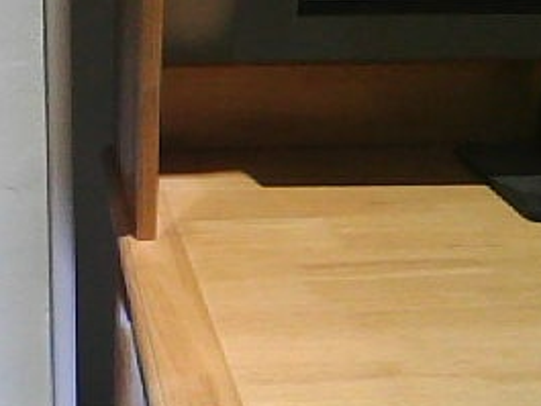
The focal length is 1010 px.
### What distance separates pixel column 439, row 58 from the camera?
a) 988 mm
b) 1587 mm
a

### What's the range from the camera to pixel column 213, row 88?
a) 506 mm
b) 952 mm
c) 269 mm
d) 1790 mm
b

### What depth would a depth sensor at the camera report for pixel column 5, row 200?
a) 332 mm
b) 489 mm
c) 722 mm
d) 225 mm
c

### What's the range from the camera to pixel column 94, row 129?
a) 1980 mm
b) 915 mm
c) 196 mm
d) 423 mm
b

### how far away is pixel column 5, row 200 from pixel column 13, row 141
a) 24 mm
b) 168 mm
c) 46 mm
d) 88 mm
c

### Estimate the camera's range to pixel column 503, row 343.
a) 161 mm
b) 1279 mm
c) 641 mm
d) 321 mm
c

